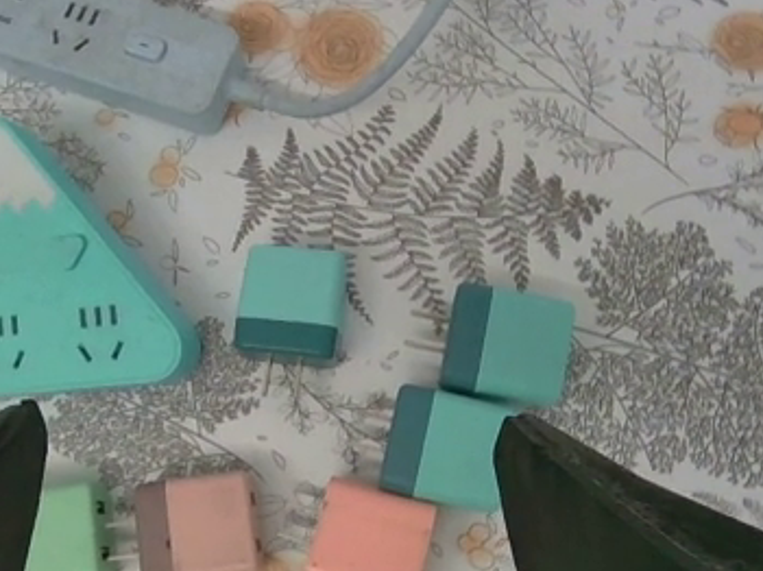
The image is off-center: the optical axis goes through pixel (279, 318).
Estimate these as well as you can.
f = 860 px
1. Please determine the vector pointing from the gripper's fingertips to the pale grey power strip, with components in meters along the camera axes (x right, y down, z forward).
(-0.079, -0.143, 0.231)
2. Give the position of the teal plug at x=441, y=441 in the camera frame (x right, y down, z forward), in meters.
(0.061, 0.046, 0.321)
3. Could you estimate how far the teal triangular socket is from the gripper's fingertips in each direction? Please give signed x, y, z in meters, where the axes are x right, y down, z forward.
(-0.108, -0.029, 0.201)
